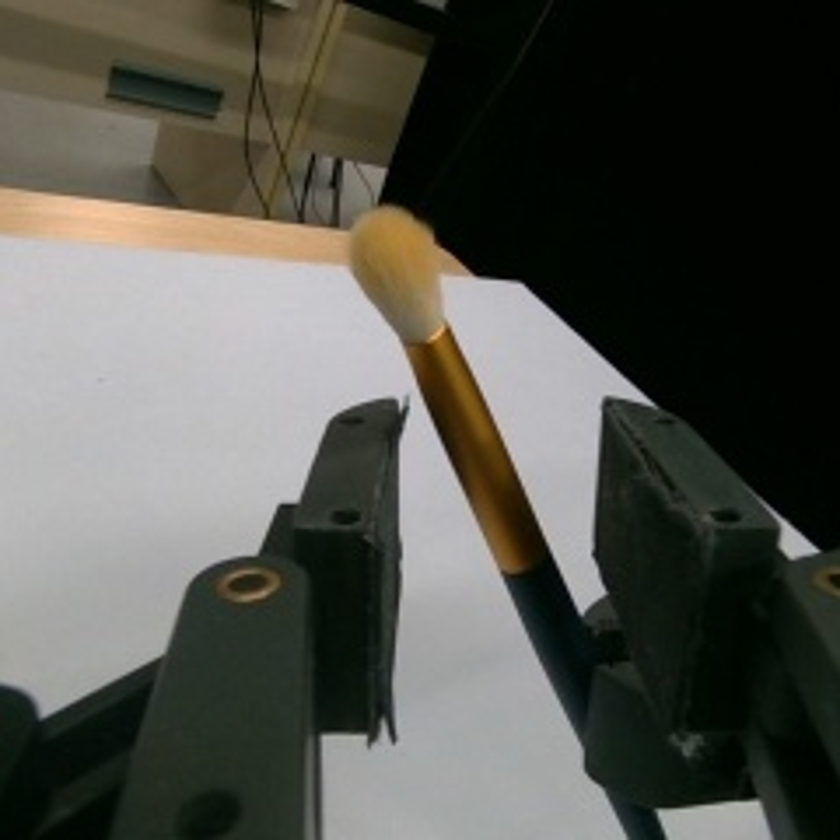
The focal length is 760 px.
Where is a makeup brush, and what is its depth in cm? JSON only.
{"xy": [390, 239], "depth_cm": 9.4}
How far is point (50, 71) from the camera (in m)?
1.257
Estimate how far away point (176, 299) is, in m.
0.385
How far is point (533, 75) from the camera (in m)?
1.358
